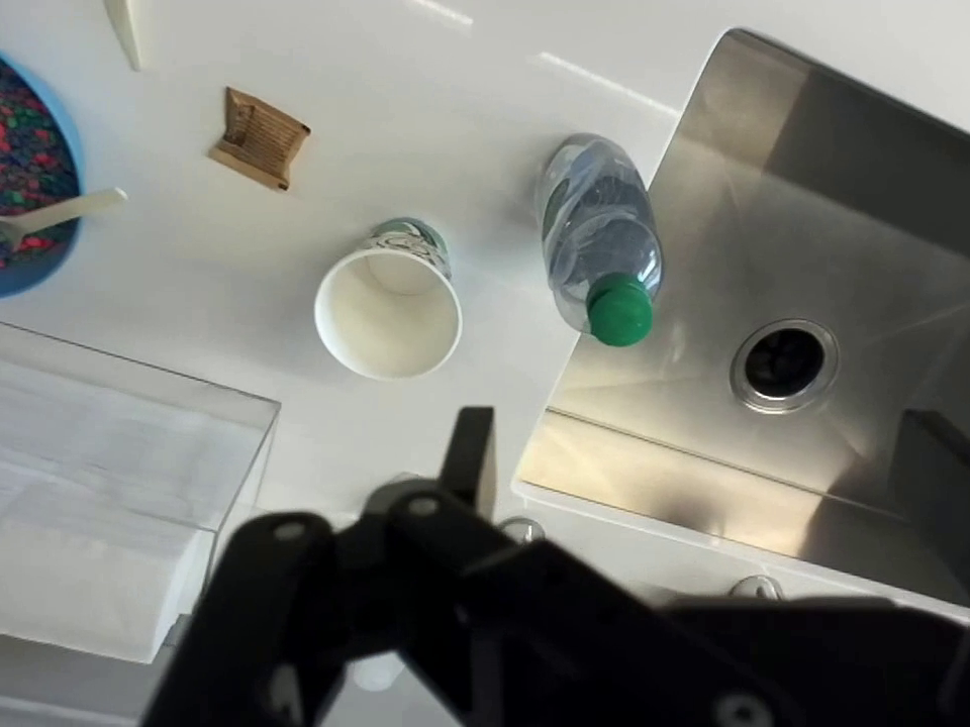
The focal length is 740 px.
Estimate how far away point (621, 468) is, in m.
0.845
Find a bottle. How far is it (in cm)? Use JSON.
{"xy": [603, 261], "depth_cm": 36.1}
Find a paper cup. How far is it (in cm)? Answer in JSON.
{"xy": [388, 314], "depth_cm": 52.8}
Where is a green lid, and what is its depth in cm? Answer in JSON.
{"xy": [621, 316], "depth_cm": 33.9}
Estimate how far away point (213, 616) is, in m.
0.090
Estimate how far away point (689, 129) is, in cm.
68.8
